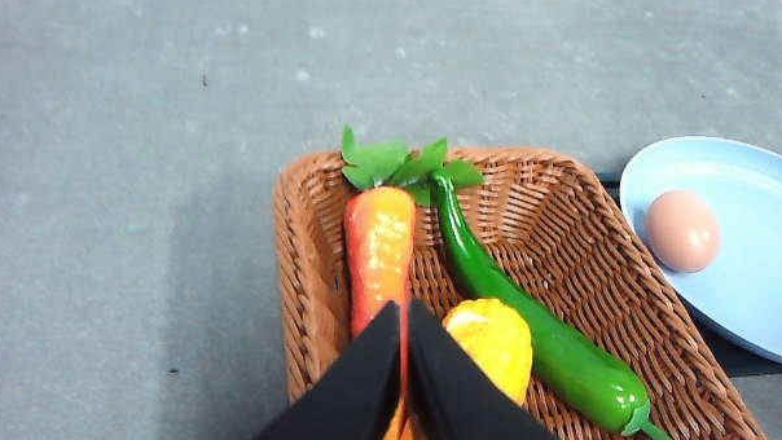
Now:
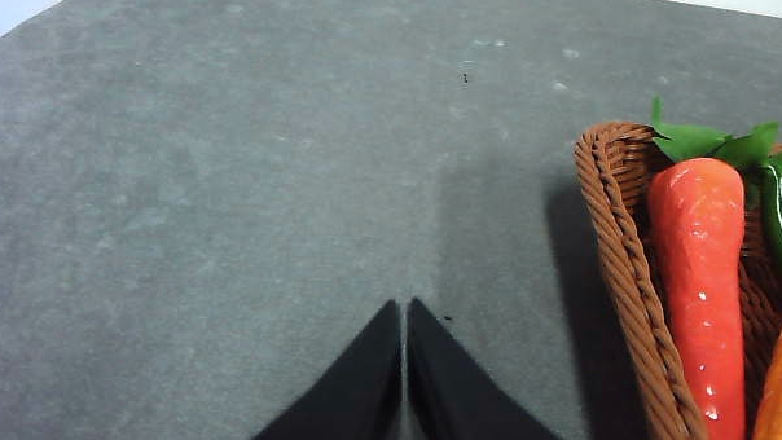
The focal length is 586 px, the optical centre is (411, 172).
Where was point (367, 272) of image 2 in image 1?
[91, 341]
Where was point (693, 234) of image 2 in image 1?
[367, 263]
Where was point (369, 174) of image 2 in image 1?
[94, 223]
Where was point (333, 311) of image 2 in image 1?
[56, 393]
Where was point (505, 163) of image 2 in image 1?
[241, 181]
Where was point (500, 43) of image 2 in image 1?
[243, 28]
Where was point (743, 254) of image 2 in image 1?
[435, 242]
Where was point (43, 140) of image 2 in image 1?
out of view
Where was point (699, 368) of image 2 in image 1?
hidden
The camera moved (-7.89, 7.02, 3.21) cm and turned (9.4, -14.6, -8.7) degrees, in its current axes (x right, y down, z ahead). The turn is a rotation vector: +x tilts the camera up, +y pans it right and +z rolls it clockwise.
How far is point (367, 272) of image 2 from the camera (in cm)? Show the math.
Match in image 1: (91, 341)
Lens distortion: small
Corrected for the turn = (91, 341) rotated by (-9.4, 14.6, 8.7) degrees = (226, 389)
Disparity in x = 226 − 367 = -141 px
Pixels from centre = 226 − 411 = -185 px
Depth = (focal length × move right − pixels from centre × move ahead) / disparity = (586 × (-7.89) − (-185) × 3.21) / (-141) = (-4623.54 − (-593.85)) / (-141) = -4029.69 / (-141) = 28.6 cm
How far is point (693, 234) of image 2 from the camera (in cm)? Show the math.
Match in image 1: (367, 263)
Lens distortion: small
Corrected for the turn = (367, 263) rotated by (-9.4, 14.6, 8.7) degrees = (497, 370)
Disparity in x = 497 − 693 = -196 px
Pixels from centre = 497 − 411 = 86 px
Depth = (focal length × move right − pixels from centre × move ahead) / disparity = (586 × (-7.89) − 86 × 3.21) / (-196) = (-4623.54 − 276.06) / (-196) = -4899.6 / (-196) = 25.0 cm
